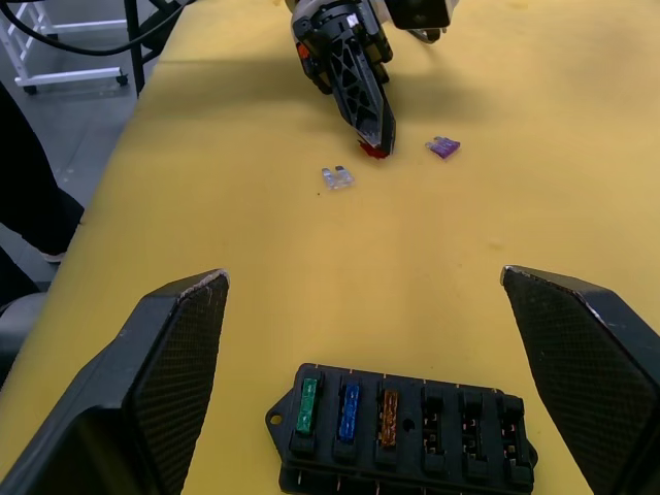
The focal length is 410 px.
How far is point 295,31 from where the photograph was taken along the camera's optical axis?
0.284 m

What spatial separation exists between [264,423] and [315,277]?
0.254 ft

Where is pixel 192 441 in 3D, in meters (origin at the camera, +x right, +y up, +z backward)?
(-0.026, -0.037, -0.077)

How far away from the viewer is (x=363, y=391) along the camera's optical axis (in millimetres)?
163

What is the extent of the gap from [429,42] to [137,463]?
15.91 inches

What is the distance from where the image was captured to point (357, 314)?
20.7 centimetres

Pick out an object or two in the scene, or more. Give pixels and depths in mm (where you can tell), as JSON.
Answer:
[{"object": "fuse box", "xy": [402, 425], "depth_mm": 154}, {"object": "clear fuse", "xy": [338, 177]}]

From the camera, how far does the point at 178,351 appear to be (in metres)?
0.071

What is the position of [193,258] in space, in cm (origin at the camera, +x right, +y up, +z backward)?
(-7.6, -0.6, -22.6)

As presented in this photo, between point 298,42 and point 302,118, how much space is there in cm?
5.3

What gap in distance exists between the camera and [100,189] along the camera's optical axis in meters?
0.257

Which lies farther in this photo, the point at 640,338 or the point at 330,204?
the point at 330,204

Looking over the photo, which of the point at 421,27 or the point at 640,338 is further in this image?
the point at 421,27

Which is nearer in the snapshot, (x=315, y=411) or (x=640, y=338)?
(x=640, y=338)

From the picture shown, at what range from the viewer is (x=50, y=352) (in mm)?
192

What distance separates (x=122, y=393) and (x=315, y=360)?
14.1 centimetres

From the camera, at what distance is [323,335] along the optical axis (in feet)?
0.652

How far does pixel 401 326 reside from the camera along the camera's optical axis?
0.669ft
